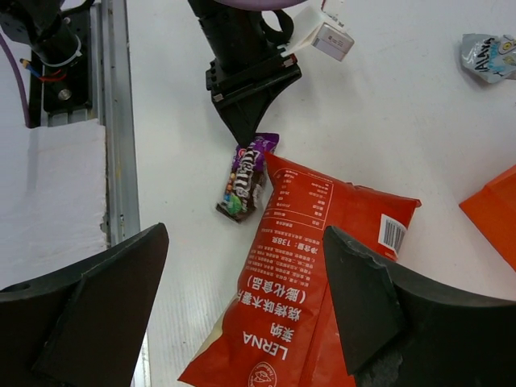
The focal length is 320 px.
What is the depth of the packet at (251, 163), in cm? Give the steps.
True span ~ 11.8 cm
Opposite edges: (232, 219), (262, 133)
Apparent span = sqrt((262 - 232)**2 + (219 - 133)**2) = 91 px
Distance from the camera = focal length * true span / apparent span = 320 * 11.8 / 91 = 41.5 cm
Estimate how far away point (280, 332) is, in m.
0.271
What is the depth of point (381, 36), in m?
0.480
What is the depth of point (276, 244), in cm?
29.9
